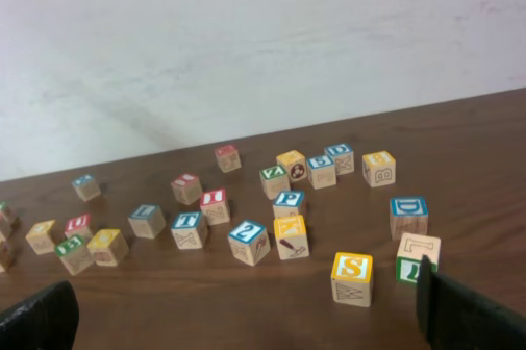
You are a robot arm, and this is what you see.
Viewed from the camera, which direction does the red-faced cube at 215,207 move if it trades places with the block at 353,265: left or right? right
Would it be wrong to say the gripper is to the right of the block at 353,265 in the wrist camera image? yes
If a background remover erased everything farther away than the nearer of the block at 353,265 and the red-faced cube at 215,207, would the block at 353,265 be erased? no
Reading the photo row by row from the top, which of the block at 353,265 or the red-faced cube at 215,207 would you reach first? the red-faced cube
